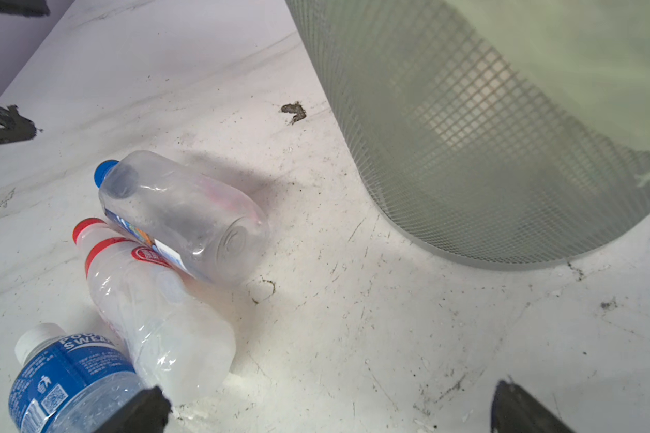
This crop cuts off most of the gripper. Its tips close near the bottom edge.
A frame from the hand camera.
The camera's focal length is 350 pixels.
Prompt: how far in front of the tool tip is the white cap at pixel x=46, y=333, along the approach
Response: 0.122 m.

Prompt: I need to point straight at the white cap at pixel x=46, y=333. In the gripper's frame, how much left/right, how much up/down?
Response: Left by 0.202 m / down by 0.099 m.

